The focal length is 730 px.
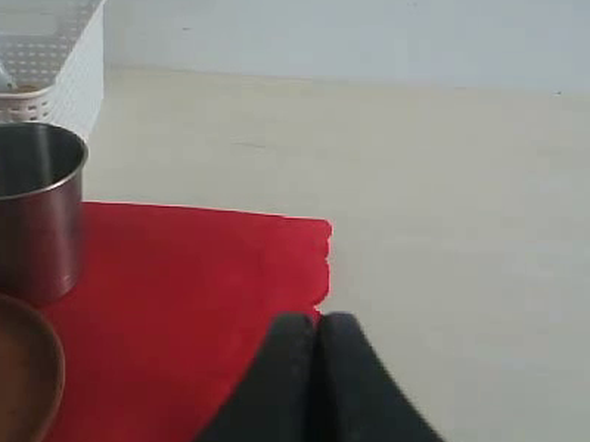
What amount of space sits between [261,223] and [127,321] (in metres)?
0.107

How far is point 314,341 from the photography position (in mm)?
106

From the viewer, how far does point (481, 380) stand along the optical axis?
0.385 metres

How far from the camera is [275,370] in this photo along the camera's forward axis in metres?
0.097

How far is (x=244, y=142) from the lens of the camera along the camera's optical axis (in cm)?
58.6

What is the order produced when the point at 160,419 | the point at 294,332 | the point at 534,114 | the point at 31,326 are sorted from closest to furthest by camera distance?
the point at 294,332
the point at 160,419
the point at 31,326
the point at 534,114

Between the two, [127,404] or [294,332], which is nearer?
[294,332]

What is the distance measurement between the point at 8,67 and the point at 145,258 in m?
0.299

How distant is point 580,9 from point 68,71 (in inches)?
17.27

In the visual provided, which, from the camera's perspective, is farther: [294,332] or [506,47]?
[506,47]

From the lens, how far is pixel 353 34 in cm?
66.4

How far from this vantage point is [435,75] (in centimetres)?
68.2

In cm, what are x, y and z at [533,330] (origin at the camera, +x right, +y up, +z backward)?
(13.5, -6.2, -41.8)

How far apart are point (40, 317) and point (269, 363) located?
11.90 inches

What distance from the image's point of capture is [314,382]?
99 mm

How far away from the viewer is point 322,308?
426 mm

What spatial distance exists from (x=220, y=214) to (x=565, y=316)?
217 millimetres

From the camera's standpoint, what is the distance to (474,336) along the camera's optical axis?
412mm

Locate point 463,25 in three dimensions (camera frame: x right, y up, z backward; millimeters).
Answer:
(154, 178, -649)

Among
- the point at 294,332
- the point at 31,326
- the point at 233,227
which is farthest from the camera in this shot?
the point at 233,227

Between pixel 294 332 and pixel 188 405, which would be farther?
pixel 188 405

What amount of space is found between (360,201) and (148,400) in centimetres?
22.7

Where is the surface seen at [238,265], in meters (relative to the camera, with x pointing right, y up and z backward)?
(-0.033, -0.026, -0.433)
